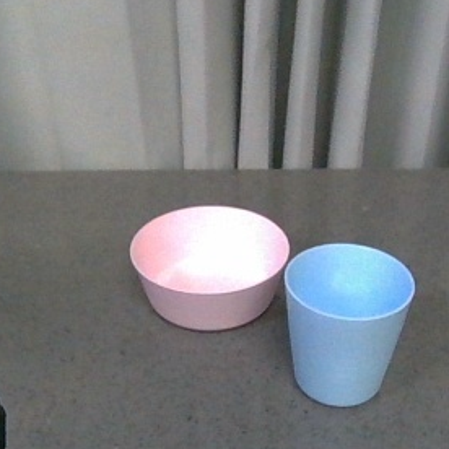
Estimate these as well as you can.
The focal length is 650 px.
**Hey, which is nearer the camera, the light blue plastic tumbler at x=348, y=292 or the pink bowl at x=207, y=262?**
the light blue plastic tumbler

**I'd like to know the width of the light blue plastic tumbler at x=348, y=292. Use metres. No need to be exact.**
0.07 m or so.

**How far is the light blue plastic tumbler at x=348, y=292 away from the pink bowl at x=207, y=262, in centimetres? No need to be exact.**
Roughly 15 cm in a straight line.

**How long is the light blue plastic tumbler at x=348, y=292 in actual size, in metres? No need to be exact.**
Estimated 0.10 m.

